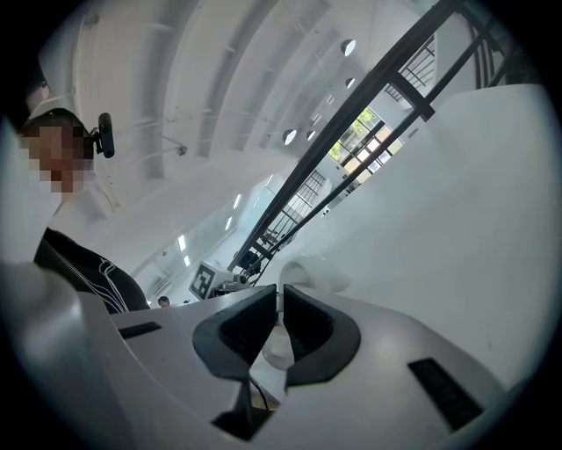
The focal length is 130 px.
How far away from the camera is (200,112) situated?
8.180 feet

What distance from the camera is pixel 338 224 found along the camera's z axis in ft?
1.548

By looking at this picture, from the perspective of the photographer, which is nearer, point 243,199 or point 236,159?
point 236,159

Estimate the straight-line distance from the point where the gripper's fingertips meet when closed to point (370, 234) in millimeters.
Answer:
274

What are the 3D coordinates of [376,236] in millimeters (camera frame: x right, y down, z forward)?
(205, 29, 250)

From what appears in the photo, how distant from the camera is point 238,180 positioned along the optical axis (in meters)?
4.483

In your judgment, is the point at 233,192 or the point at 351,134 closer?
the point at 233,192

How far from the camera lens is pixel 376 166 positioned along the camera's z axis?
6172 mm

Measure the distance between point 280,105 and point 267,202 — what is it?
4445mm

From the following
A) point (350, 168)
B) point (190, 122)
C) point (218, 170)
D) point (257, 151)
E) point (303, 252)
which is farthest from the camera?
point (350, 168)

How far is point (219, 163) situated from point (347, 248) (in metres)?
4.970

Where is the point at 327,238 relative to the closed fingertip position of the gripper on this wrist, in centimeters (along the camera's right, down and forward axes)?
(17.8, 0.4, 37.0)

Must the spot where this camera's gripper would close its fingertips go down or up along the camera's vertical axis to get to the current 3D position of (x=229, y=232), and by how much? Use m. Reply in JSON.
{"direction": "down", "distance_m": 0.429}

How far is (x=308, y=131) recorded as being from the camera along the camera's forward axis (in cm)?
630.9

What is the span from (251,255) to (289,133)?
4159mm

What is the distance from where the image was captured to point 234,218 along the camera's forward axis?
6537 mm

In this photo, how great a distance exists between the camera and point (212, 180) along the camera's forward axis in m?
3.779

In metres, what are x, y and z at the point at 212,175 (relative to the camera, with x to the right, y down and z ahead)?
(-2.212, -1.537, 3.834)

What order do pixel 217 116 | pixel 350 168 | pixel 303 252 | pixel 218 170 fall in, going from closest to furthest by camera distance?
pixel 303 252
pixel 217 116
pixel 218 170
pixel 350 168

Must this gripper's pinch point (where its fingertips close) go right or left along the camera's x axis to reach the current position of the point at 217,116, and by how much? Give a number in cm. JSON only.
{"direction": "left", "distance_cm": 182.8}

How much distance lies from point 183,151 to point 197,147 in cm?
142.0

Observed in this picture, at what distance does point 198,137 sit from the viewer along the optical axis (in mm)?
3027

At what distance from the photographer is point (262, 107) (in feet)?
12.643

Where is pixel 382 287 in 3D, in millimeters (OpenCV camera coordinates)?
(154, 98, 160)

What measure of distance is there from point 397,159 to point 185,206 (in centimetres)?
392.2

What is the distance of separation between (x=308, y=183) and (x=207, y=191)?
5109 mm

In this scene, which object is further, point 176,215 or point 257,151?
point 257,151
